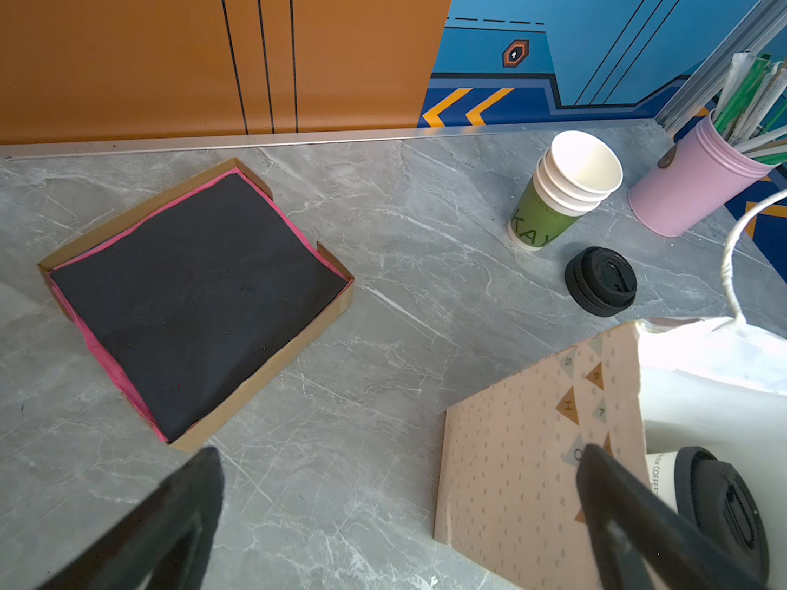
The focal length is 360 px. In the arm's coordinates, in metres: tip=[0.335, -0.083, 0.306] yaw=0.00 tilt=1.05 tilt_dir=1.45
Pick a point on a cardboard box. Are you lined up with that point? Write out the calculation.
Cardboard box: pixel (131, 216)
Spot straight below the gripper: (338, 497)
Error right in the image ≈ -0.233 m
Error up in the image ≈ 0.228 m
Image right, in the arm's axes = (cos(yaw), sin(yaw)) = (cos(0.00), sin(0.00)) = (1.000, 0.000)
Image up, in the arm's axes = (-sin(yaw), cos(yaw)) = (0.000, 1.000)
Move = error right × image right + error up × image up = -0.233 × (1.000, 0.000) + 0.228 × (0.000, 1.000) = (-0.233, 0.228) m
Goal = tip + move = (0.335, -0.083) + (-0.233, 0.228) = (0.102, 0.145) m
Distance to move = √((-0.233)² + 0.228²) = 0.326 m
Lined up (within 0.02 m)? 0.326 ≥ 0.02, so no
